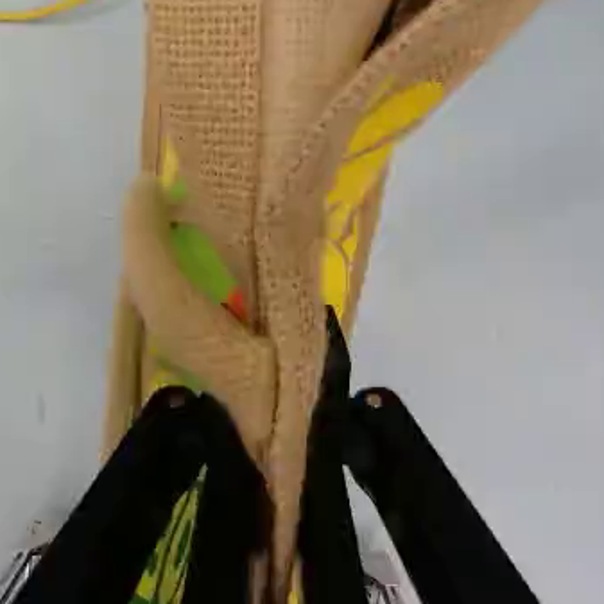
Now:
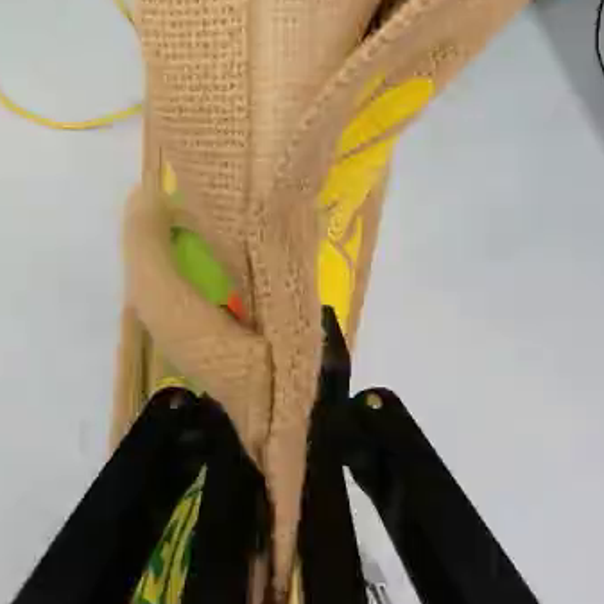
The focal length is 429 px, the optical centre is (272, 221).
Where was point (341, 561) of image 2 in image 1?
on the gripper
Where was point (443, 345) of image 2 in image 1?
[478, 311]
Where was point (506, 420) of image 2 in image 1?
[543, 399]
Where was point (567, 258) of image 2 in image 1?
out of view
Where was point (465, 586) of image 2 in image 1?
on the gripper
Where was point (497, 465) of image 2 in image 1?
[528, 448]
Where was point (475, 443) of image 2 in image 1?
[505, 424]
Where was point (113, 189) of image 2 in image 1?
[66, 104]
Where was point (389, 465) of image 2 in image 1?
on the gripper
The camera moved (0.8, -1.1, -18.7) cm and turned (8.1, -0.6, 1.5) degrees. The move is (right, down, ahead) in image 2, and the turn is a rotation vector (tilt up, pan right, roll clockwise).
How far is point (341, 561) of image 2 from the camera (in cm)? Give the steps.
Same point in image 1: it moves with the camera, so can't triangulate
Depth ≈ 8.6 cm
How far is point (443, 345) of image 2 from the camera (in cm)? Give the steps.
Same point in image 1: (478, 311)
Lens distortion: small
Corrected for the turn = (478, 311) rotated by (-8.1, 0.6, -1.5) degrees = (495, 372)
Shift in x = 495 − 443 = 52 px
Pixels from centre = 495 − 272 = 223 px
Depth = (focal length × move right − pixels from centre × move ahead) ÷ shift = (429 × 0.8 − 223 × (-18.7)) ÷ 52 = (343.2 − (-4170.1)) ÷ 52 = 4513.3 ÷ 52 = 86.8 cm
